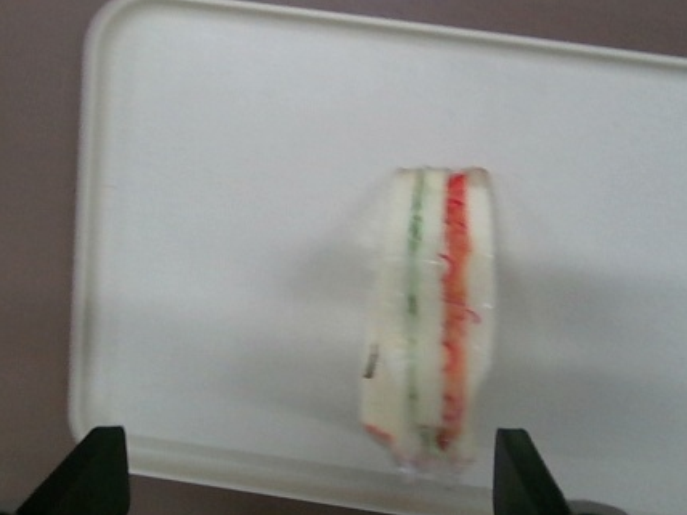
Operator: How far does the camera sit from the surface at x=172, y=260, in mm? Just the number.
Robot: 345
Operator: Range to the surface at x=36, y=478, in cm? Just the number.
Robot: 38.2
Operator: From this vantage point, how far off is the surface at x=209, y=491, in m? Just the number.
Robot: 0.373
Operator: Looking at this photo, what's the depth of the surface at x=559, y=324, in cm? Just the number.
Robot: 33.3
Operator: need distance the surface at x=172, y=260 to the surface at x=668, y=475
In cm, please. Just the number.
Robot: 30.1
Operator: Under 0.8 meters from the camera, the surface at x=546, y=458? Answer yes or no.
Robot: yes
